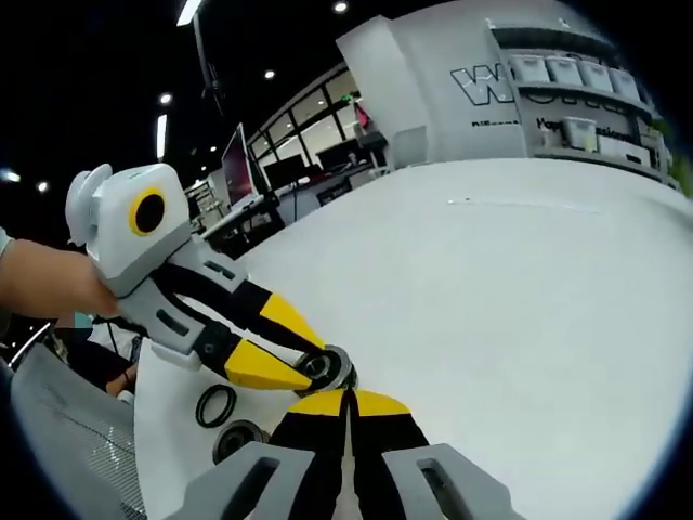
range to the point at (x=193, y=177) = 3790 mm
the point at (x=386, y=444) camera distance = 61 mm
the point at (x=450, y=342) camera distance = 136 mm
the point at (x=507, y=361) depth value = 106 mm
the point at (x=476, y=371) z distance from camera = 111 mm
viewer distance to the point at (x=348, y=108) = 2871 mm
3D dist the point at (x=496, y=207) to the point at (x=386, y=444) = 362 mm
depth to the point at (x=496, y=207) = 296 mm
